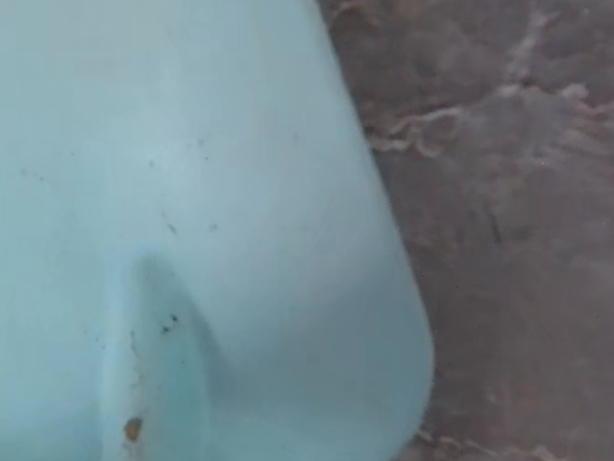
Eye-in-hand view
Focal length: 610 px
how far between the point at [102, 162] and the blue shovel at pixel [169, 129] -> around 0.010 m
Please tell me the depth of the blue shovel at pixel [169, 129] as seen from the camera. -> around 0.080 m
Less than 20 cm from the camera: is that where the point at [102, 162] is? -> yes
